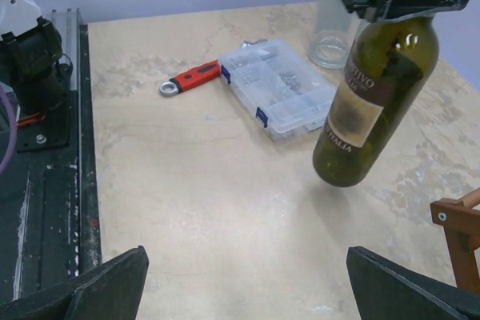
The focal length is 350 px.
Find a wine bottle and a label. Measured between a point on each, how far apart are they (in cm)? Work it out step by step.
Wine bottle: at (391, 64), depth ~ 29.5 cm
Label: at (362, 97), depth ~ 32.4 cm
Offset in the image plane ~ 2.7 cm
Depth offset = 32.4 - 29.5 = 2.9 cm
Total distance = sqrt(offset in the image plane**2 + depth offset**2) = sqrt(2.7**2 + 2.9**2) = 4.0 cm
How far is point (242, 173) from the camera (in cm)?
50.8
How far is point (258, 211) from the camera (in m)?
0.469
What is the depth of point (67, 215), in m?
0.443
